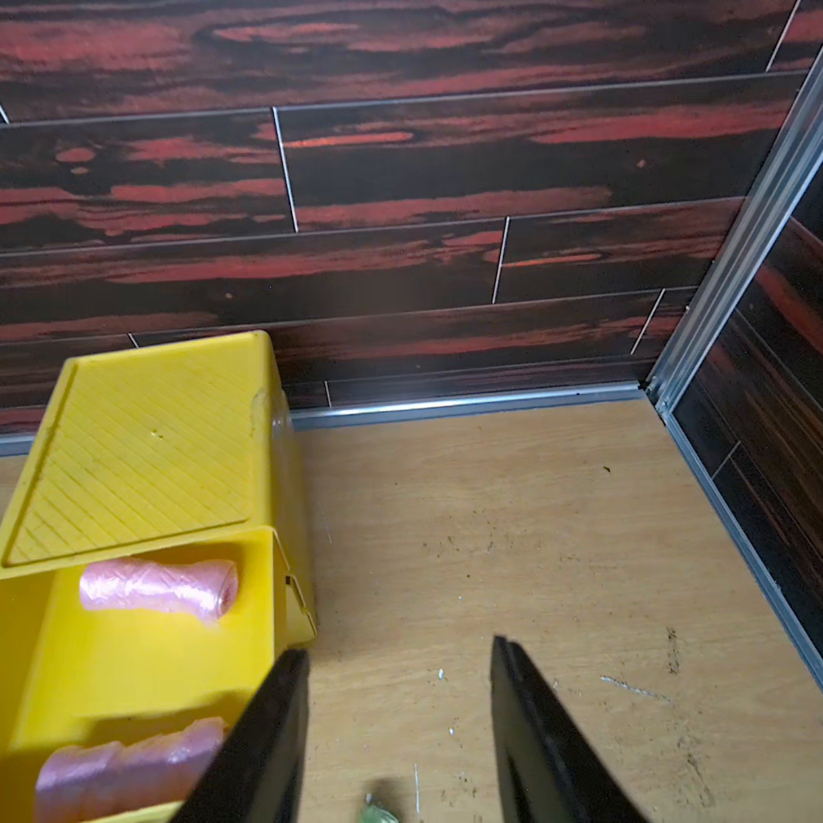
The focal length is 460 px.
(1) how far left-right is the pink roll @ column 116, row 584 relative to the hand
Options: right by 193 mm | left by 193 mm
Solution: left by 193 mm
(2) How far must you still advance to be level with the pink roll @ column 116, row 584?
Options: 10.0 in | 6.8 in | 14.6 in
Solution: 6.8 in
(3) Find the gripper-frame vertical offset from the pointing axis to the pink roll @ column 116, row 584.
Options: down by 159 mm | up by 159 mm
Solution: down by 159 mm
